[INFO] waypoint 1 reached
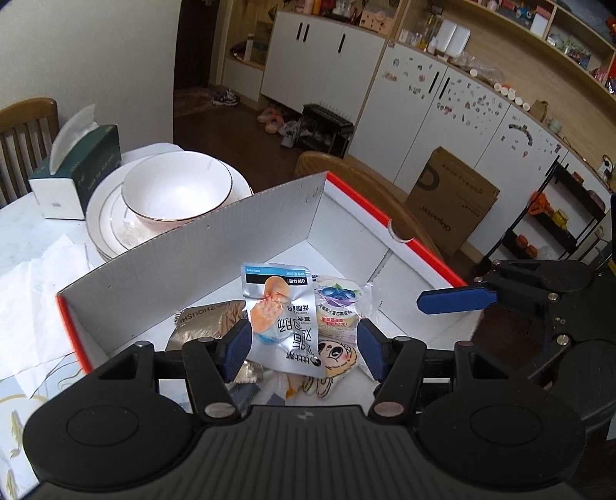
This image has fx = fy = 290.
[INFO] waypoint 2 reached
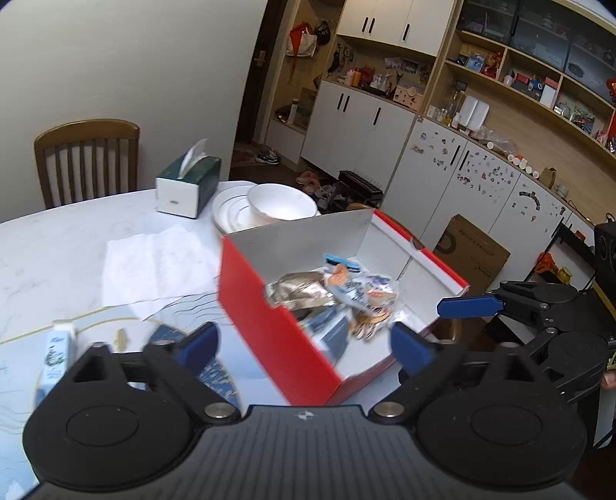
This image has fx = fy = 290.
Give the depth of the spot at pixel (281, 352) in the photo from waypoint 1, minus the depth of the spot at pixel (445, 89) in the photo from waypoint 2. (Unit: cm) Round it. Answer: -146 cm
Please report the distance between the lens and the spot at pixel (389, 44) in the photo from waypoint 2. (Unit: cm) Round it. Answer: 165 cm
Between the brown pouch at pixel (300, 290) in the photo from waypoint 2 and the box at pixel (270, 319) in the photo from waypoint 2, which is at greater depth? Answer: the brown pouch
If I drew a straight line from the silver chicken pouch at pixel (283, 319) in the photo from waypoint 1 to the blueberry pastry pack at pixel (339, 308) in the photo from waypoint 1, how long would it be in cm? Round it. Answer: 6 cm
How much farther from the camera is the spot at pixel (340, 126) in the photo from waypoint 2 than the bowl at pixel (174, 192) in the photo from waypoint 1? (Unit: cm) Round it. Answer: 193 cm
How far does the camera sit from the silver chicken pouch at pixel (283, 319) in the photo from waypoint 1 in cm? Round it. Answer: 23 cm
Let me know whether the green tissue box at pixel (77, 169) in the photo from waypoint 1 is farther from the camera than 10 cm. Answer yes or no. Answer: yes
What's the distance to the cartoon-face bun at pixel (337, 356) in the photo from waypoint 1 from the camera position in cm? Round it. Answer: 24 cm
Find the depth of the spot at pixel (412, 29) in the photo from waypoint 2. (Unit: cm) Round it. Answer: 148 cm
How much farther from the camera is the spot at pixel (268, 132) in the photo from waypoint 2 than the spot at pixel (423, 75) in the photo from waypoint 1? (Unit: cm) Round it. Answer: 163 cm
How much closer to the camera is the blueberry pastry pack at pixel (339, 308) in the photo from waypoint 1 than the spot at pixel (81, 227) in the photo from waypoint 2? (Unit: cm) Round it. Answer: 14 cm
